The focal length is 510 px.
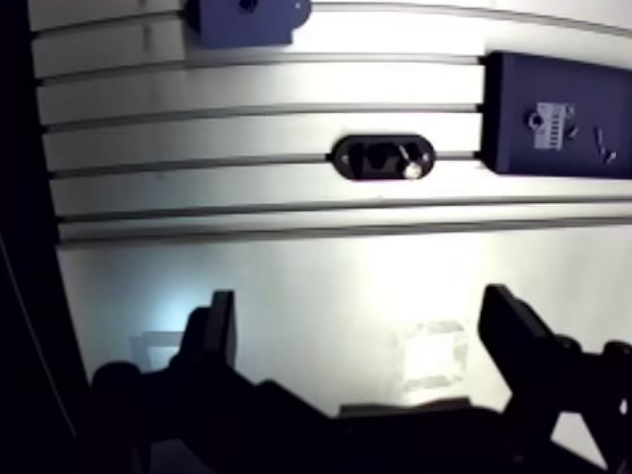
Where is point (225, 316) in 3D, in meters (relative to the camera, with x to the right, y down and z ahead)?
(-0.026, 0.023, 0.145)

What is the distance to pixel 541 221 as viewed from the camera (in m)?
0.549

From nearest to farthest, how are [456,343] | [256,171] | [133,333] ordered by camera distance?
[256,171], [133,333], [456,343]

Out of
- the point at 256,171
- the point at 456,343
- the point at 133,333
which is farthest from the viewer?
the point at 456,343

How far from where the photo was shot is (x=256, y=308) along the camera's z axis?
1.790ft

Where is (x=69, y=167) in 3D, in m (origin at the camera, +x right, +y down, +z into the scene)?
(-0.253, -0.072, 0.480)

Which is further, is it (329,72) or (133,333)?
(133,333)

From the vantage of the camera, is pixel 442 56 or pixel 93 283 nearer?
pixel 442 56

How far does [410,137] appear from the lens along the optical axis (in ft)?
1.631

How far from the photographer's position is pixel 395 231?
0.532m

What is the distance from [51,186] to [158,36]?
0.637 ft

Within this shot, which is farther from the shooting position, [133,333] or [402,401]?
[402,401]

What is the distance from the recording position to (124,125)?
1.555 ft

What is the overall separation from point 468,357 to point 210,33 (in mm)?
464

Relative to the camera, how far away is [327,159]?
50.9 centimetres

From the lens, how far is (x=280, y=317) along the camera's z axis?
0.552 metres

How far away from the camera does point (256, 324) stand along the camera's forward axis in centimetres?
55.2

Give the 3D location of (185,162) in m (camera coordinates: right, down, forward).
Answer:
(-0.131, -0.075, 0.497)

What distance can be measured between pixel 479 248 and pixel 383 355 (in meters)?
0.166

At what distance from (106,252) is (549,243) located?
0.492m

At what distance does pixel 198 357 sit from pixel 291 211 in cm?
40.5

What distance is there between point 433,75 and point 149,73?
0.279 meters

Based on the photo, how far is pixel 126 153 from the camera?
1.581ft
